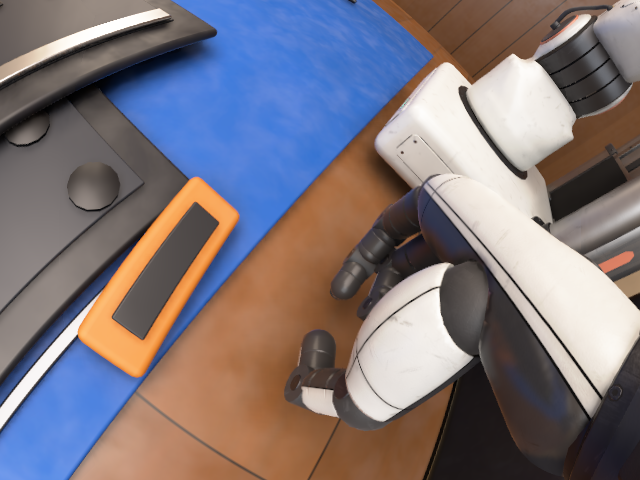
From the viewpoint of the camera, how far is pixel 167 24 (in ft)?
0.814

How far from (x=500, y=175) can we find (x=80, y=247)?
1.348ft

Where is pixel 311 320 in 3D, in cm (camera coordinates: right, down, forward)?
(-0.7, 6.2, 25.1)

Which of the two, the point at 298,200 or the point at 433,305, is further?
the point at 298,200

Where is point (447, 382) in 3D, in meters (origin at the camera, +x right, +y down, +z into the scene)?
(0.044, 0.050, 0.103)

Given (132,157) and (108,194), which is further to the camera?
(132,157)

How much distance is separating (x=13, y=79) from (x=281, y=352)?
0.924 feet

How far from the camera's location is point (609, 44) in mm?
232

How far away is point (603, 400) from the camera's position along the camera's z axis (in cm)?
4.8

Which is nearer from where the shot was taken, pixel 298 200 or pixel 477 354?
pixel 477 354

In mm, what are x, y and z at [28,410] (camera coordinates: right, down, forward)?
(-158, 93, 114)

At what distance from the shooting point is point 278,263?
257 millimetres

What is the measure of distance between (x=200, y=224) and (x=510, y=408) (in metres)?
0.187

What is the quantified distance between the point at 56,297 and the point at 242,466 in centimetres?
15.2

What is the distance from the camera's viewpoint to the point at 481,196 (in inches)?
4.69

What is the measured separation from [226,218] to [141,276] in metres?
0.072

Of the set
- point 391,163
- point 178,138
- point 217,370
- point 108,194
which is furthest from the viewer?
point 391,163

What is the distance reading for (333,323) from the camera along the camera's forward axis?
0.261 metres

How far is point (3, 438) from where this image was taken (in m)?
0.097

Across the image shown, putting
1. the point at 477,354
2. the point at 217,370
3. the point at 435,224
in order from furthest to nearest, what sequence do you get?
the point at 217,370 → the point at 435,224 → the point at 477,354

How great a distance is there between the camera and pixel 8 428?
0.333 feet

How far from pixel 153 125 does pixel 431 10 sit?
140.1 centimetres

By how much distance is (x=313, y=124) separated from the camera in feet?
1.124
